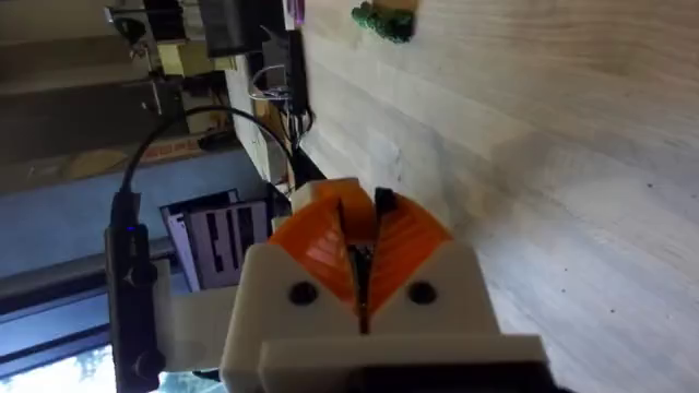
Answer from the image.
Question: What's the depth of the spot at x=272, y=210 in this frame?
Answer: ~121 centimeters.

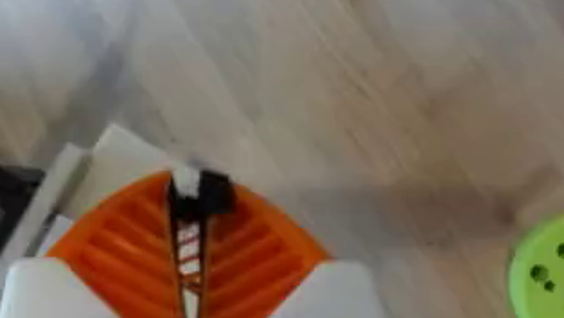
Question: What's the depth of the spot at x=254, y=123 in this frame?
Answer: ~42 centimeters.

